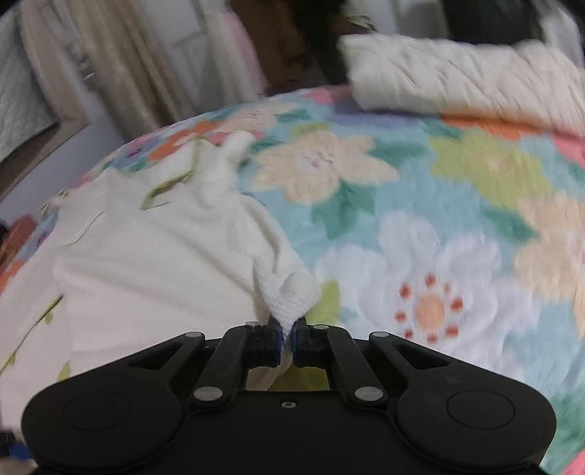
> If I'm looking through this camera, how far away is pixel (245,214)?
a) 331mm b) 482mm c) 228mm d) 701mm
c) 228mm
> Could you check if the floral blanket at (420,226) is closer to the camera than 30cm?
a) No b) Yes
b) Yes
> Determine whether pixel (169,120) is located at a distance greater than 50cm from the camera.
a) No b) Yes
b) Yes
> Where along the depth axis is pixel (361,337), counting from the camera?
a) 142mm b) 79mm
a) 142mm
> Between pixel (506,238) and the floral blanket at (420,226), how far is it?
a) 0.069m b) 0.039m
a) 0.069m
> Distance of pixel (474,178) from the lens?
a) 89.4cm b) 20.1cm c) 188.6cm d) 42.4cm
b) 20.1cm
